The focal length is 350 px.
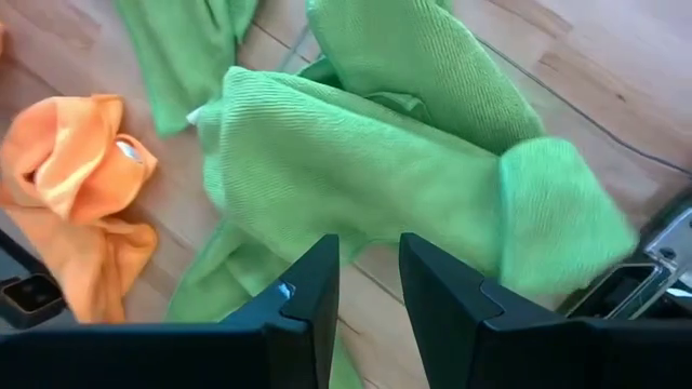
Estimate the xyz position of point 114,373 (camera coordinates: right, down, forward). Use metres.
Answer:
(-0.022, 0.018, 0.034)

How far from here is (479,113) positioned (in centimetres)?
21.7

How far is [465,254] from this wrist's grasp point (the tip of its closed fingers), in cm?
11.3

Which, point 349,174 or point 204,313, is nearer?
point 349,174

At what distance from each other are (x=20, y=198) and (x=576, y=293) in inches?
21.30

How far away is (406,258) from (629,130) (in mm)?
286

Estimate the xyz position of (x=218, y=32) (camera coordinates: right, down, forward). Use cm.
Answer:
(-11.2, -14.4, 31.5)

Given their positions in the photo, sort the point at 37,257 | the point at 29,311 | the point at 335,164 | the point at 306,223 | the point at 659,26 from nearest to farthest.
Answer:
the point at 335,164 → the point at 306,223 → the point at 659,26 → the point at 29,311 → the point at 37,257

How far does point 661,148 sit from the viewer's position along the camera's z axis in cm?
27.7

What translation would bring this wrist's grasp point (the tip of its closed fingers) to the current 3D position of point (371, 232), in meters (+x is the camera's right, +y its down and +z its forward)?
(0.009, 0.009, 0.135)

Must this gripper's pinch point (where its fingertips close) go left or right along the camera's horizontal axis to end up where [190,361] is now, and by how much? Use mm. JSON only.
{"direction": "left", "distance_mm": 25}

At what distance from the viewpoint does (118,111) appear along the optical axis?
34.9 cm

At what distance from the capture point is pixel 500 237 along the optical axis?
0.645 ft

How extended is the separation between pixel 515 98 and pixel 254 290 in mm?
275

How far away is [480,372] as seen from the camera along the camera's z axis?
60mm

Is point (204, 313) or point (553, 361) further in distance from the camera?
point (204, 313)

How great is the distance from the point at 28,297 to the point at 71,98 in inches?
8.53

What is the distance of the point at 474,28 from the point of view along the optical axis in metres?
0.290

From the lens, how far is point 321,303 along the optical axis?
65 mm

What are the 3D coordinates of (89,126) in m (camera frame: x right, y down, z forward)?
(-0.245, -0.063, 0.336)

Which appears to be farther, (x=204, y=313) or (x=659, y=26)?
(x=204, y=313)

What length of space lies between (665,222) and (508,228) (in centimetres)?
17.9

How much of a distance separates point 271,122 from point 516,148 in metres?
0.140

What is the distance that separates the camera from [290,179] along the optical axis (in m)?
0.223

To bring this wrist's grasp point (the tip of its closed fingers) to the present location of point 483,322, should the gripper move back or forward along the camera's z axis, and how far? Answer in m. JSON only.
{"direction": "back", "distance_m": 0.050}

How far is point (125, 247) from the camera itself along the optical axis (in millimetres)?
365

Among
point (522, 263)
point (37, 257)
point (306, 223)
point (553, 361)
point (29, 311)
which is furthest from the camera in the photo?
point (37, 257)
